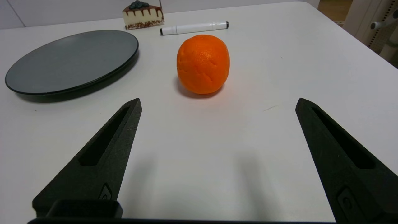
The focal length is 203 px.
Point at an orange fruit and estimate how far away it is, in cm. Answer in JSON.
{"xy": [203, 63], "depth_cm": 25.3}
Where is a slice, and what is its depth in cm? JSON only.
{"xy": [143, 15], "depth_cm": 48.3}
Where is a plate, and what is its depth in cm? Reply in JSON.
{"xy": [71, 61], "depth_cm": 39.1}
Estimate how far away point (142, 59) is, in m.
0.391
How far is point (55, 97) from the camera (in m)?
0.321
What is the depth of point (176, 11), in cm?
56.5
